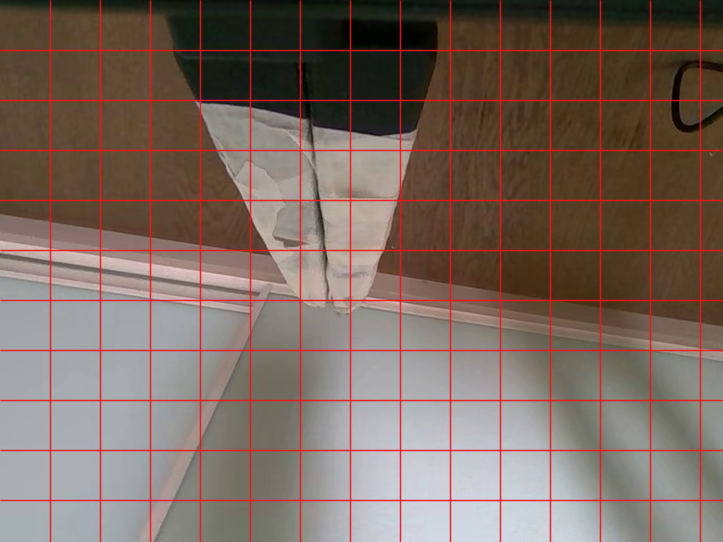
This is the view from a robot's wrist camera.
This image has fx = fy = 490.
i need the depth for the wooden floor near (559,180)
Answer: Around 0.671 m.
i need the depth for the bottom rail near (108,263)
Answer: Around 0.725 m.
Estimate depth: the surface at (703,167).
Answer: Around 0.652 m.
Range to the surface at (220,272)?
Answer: Around 0.722 m.
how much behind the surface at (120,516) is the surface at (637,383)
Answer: Around 0.247 m.
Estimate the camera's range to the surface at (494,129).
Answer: Around 0.648 m.
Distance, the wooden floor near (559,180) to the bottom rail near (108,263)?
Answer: Around 0.667 m.
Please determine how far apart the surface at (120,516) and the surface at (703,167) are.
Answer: Around 0.796 m.
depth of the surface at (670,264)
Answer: Around 0.715 m.
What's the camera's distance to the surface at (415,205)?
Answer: Around 0.697 m.
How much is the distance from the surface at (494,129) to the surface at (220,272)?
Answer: Around 0.442 m.
